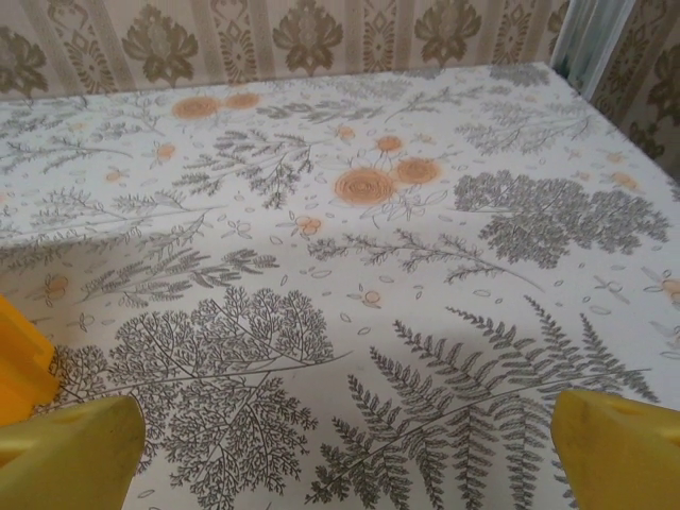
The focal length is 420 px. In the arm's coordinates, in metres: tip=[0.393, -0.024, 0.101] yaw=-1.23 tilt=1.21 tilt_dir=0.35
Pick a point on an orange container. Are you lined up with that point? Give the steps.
Orange container: at (29, 385)
Spot straight below the gripper: (351, 508)
Offset right in the picture ~ -0.133 m
Offset up in the picture ~ 0.042 m
Picture right, in the arm's axes = (cos(yaw), sin(yaw)) = (cos(-1.23), sin(-1.23)) = (0.334, -0.942)
Picture up, in the arm's axes = (-sin(yaw), cos(yaw)) = (0.942, 0.334)
Move = offset right * picture right + offset up * picture up = -0.133 * (0.334, -0.942) + 0.042 * (0.942, 0.334) = (-0.005, 0.139) m
Target = tip + move = (0.393, -0.024) + (-0.005, 0.139) = (0.388, 0.115) m
Length of the move = sqrt((-0.005)**2 + 0.139**2) = 0.139 m
Lined up (within 0.02 m)? 0.139 >= 0.02, so no
